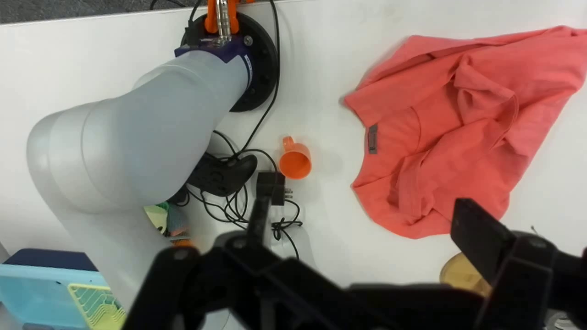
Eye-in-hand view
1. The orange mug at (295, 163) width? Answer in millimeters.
About 54 mm across.
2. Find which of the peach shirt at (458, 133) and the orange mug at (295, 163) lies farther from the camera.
I think the orange mug.
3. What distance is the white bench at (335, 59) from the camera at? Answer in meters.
Roughly 0.526 m.
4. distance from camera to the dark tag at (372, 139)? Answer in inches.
Roughly 22.7 in.
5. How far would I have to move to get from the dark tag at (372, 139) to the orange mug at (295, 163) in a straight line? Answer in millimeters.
I get 142 mm.
